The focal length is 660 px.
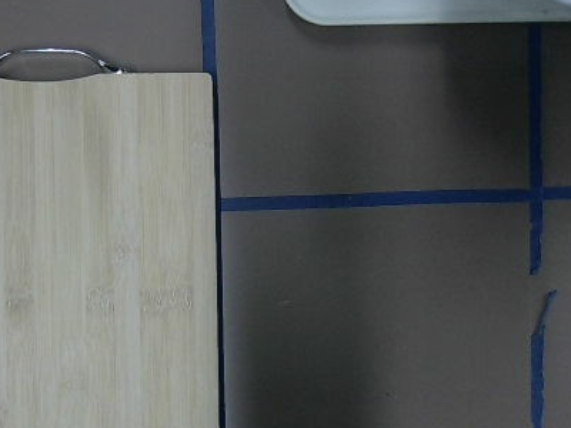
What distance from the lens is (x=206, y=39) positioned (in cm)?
47.2

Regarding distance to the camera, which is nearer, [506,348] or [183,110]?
[183,110]

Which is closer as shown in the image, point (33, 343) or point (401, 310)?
point (33, 343)

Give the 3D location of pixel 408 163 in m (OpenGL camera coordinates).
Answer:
(0.090, 0.037, -0.490)

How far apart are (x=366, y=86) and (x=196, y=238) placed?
0.544ft

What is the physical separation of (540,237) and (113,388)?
33.1 cm

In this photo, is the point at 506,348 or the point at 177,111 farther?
the point at 506,348

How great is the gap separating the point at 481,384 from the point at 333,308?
4.92 inches

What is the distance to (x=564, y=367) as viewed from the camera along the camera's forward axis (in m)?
0.51

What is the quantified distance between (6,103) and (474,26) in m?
0.34

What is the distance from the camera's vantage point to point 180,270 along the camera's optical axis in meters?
0.47

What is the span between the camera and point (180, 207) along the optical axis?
46.9 cm

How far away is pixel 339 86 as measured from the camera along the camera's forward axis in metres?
0.48

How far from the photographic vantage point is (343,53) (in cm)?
48.3

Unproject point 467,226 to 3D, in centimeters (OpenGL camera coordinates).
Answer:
(13.3, -0.9, -49.5)

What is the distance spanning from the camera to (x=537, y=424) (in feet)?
1.66

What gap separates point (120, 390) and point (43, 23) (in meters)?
0.27

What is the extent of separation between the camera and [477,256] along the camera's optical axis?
497 mm

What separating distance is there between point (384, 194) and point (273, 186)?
0.08 metres

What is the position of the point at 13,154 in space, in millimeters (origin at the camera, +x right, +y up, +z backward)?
(-192, 42, -455)

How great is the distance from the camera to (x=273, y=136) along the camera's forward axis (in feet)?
1.57
